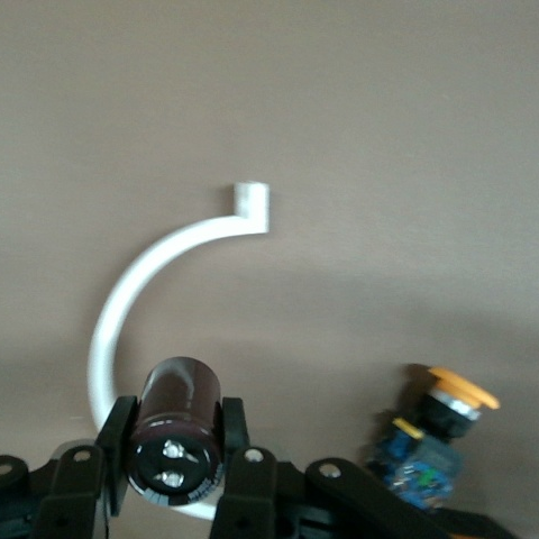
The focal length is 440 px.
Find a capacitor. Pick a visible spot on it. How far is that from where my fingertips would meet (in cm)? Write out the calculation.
Where the fingertips would meet: at (178, 438), depth ~ 16.4 cm
Capacitor: at (175, 448), depth ~ 12.0 cm
Ahead = object depth - fingertip depth = 12.0 - 16.4 = -4.4 cm
Right of the fingertips ~ 0.2 cm
Down from the fingertips ~ -1.4 cm
Total distance = sqrt(ahead**2 + right**2 + down**2) = sqrt((-4.4)**2 + 0.2**2 + (-1.4)**2) = 4.6 cm
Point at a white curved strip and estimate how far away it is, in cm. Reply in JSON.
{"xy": [250, 219], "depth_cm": 22.4}
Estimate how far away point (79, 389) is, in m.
0.228
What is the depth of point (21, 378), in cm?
22.3
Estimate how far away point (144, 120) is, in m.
0.229
